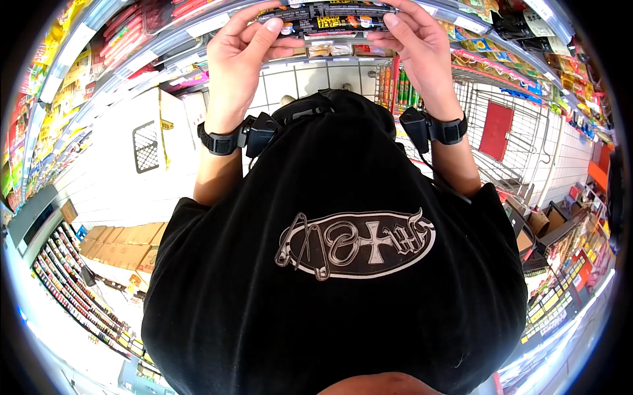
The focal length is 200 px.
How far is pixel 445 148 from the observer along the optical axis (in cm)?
23.6

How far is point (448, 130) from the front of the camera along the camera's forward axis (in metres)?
0.210

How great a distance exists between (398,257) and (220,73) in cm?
24.0

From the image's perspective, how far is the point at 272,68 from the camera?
1.047 m

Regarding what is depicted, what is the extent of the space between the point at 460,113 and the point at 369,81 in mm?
1139

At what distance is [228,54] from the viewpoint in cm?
15.6

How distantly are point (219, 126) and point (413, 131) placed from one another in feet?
0.803

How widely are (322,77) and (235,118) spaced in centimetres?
114.4

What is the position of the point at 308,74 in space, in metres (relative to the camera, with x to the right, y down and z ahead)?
(-0.029, -0.780, 1.137)

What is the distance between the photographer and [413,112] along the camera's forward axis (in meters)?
0.233

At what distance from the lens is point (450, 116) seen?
0.200 metres

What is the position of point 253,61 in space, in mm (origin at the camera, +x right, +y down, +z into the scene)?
(-57, -131, 160)

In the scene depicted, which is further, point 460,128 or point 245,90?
point 460,128

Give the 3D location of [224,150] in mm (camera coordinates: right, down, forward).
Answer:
(-109, -58, 232)

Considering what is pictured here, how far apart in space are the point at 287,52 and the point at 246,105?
7.9cm

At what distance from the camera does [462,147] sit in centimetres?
22.2

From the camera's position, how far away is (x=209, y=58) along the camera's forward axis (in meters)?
0.154

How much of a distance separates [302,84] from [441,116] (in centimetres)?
115.7

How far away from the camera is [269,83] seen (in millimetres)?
1165
